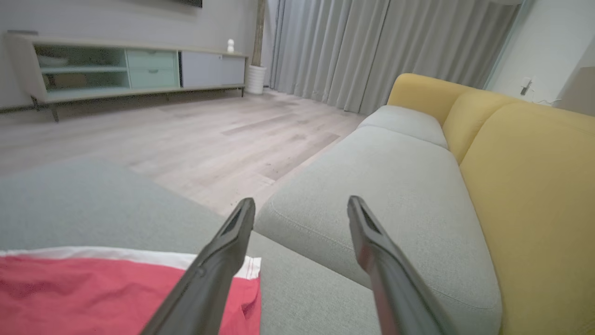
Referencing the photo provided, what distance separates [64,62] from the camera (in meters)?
1.401

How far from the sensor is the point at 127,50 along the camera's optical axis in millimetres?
1634

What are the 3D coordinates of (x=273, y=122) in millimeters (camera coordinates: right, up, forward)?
(-246, 632, 2262)

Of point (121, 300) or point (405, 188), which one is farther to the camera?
point (405, 188)

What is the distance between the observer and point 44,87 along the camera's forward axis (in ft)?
4.390

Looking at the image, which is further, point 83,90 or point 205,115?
point 205,115

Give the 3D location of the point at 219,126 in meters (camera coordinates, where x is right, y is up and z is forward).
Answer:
(-0.654, 0.499, 1.908)

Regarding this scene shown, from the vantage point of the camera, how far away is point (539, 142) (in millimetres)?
599

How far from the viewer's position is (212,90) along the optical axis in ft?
9.710

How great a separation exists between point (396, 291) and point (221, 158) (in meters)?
1.474

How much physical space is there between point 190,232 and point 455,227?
0.604 metres

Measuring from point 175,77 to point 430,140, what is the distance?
213.9 centimetres

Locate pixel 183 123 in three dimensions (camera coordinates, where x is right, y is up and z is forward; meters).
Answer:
(-0.913, 0.498, 1.823)

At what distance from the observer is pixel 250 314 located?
26.8cm

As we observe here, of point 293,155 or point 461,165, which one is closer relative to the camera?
point 461,165

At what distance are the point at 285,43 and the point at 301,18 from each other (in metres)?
0.408

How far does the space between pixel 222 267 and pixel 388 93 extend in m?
3.569

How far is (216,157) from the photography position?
1.434 m

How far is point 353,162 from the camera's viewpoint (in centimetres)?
78.5

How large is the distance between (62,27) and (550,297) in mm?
2650

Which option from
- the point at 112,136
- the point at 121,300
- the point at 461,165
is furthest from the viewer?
the point at 112,136

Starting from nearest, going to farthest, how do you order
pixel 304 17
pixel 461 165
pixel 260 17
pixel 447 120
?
1. pixel 461 165
2. pixel 447 120
3. pixel 260 17
4. pixel 304 17

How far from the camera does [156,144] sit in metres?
1.449
